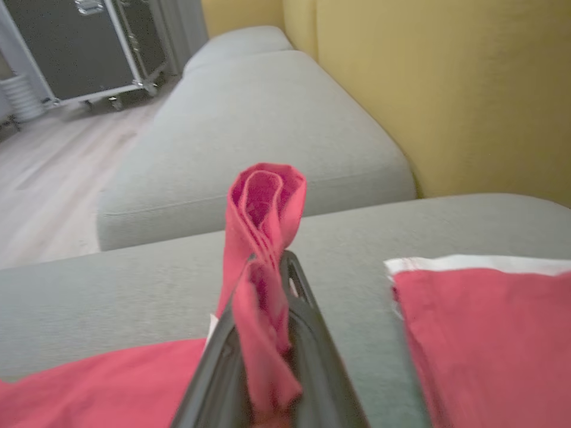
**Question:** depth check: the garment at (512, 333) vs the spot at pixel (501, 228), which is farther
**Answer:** The spot at pixel (501, 228)

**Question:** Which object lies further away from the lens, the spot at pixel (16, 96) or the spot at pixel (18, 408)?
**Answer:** The spot at pixel (16, 96)

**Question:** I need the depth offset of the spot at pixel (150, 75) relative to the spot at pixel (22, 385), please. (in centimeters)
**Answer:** ~222.0 centimeters

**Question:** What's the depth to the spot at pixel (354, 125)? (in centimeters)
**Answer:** ~57.7 centimeters

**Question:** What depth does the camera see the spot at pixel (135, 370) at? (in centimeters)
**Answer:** ~17.7 centimeters

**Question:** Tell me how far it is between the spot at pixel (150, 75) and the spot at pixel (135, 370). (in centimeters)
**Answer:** ~271.7 centimeters

